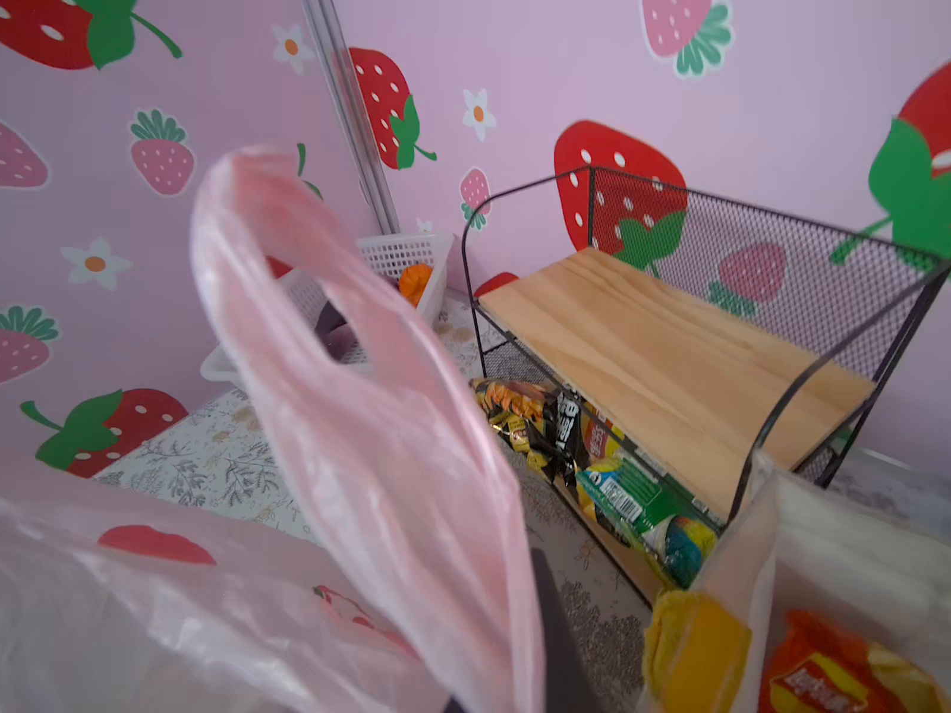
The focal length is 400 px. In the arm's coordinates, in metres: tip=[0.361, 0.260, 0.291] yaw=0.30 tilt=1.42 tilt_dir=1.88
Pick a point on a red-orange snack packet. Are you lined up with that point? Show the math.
Red-orange snack packet: pixel (833, 672)
Going straight down, the gripper lands: below the picture
Offset right in the picture ≈ 0.119 m
Offset up in the picture ≈ 0.011 m
Picture right, in the arm's axes = (cos(yaw), sin(yaw)) = (cos(0.30), sin(0.30)) = (0.955, 0.296)
Picture up, in the arm's axes = (-sin(yaw), cos(yaw)) = (-0.296, 0.955)
Move = offset right * picture right + offset up * picture up = 0.119 * (0.955, 0.296) + 0.011 * (-0.296, 0.955) = (0.110, 0.046) m
Target = tip + move = (0.361, 0.260) + (0.110, 0.046) = (0.471, 0.306) m
Distance to move = sqrt(0.110^2 + 0.046^2) = 0.119 m
Lined up (within 0.02 m)? 0.119 >= 0.02, so no
